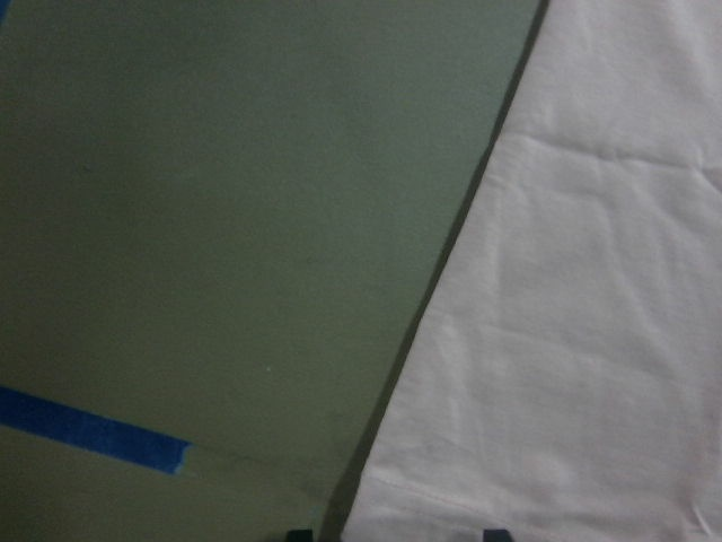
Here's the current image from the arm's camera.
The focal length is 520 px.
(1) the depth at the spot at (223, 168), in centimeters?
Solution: About 15.6 centimeters from the camera.
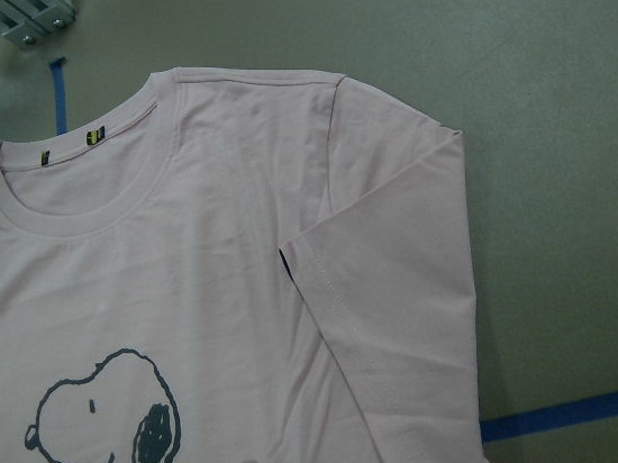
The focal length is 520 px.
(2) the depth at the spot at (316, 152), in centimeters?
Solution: About 32.7 centimeters from the camera.
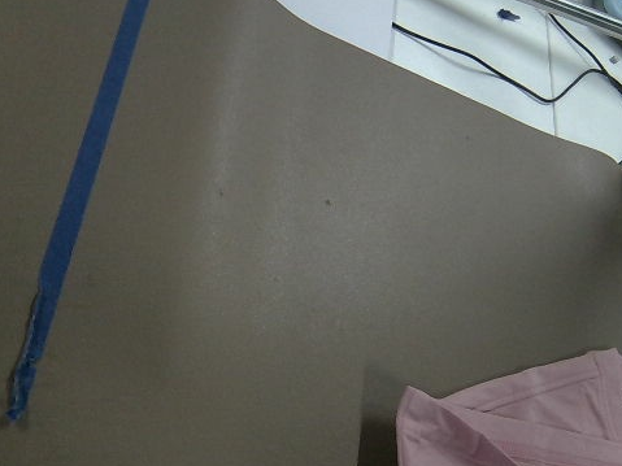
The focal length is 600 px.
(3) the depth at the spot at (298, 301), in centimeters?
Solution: About 30.1 centimeters from the camera.
